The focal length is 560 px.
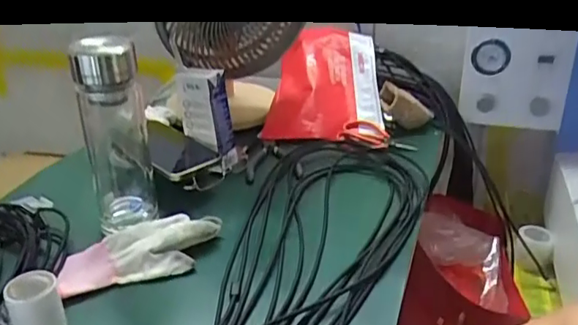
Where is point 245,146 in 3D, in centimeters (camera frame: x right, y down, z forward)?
(-6.2, -2.2, 80.1)

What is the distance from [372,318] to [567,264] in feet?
1.43

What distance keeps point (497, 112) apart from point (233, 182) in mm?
488

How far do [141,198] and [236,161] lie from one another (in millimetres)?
167

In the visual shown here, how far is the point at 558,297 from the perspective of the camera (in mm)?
803

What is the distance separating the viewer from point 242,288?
532mm

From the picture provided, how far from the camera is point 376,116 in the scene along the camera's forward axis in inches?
33.69

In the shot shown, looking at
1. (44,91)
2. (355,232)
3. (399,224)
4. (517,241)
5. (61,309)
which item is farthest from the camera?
(44,91)

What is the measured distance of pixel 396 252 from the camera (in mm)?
579

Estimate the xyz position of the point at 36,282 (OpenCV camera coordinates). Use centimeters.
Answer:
(-21.6, 10.2, 48.1)

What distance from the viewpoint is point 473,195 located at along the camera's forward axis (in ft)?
3.36

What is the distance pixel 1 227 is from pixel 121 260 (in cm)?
17.2

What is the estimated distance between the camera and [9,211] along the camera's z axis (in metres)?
0.61

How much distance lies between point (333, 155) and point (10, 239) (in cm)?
40.9

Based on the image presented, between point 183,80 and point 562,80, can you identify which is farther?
point 562,80

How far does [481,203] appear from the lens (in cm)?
104.8

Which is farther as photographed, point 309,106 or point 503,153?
point 503,153

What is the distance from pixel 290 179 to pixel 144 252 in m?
0.23

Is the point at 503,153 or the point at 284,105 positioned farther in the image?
the point at 503,153

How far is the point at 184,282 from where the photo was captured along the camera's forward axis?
55.8 cm

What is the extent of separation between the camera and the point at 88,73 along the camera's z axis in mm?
559

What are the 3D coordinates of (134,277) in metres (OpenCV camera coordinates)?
(-0.151, 0.112, 0.550)

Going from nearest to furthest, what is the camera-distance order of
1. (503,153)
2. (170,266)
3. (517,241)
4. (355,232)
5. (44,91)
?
(170,266) < (355,232) < (517,241) < (503,153) < (44,91)
